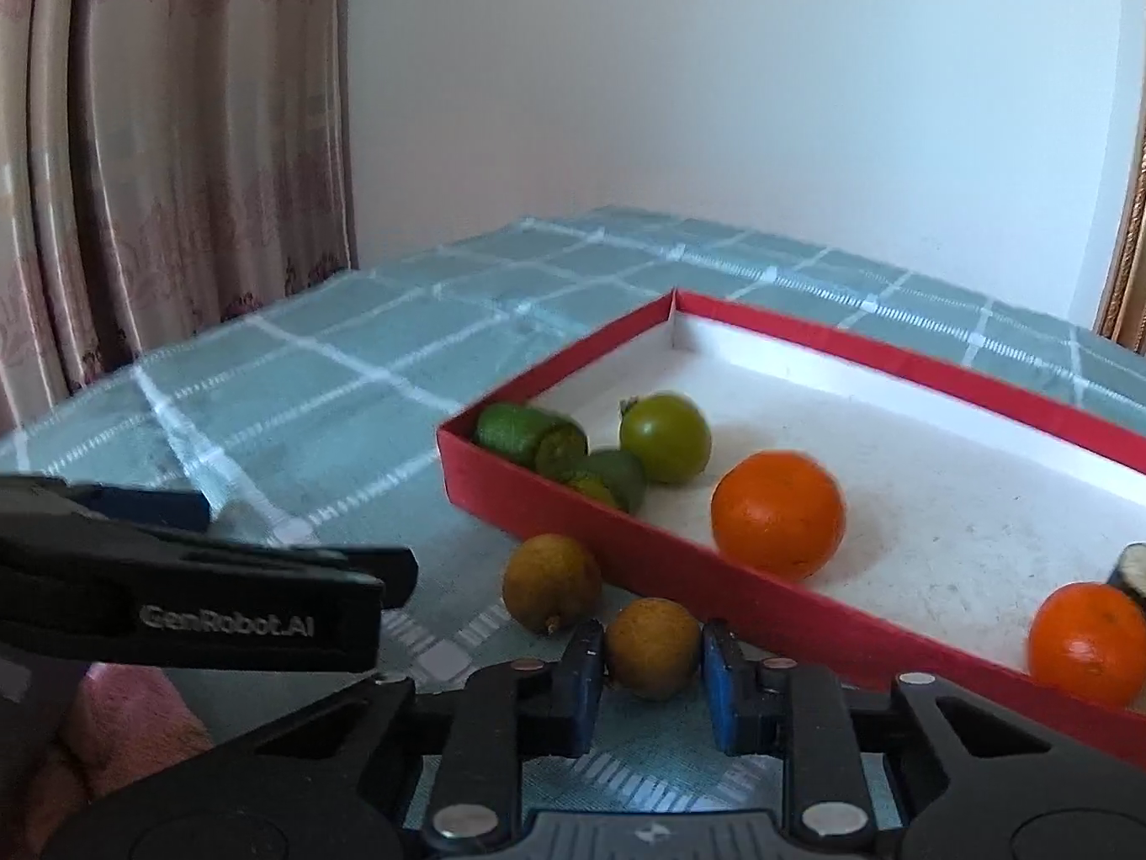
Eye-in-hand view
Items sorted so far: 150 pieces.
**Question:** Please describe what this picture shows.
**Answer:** A gripper holds a small round brown fruit beside a shallow red-edged box containing orange and green produce, on a blue-green checked cloth, with a second gripper at the left.

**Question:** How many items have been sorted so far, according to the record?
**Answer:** 150 pieces.

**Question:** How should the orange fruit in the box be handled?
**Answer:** Gently, with a light grip.

**Question:** Could you estimate how far the red box near (742, 594) is from the camera (mm)?
**Answer:** 175 mm

**Question:** What does the round green fruit near (664, 438) measure across (mm)?
**Answer:** 35 mm

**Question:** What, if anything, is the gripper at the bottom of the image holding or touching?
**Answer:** It is holding a small round brown fruit between its jaws.

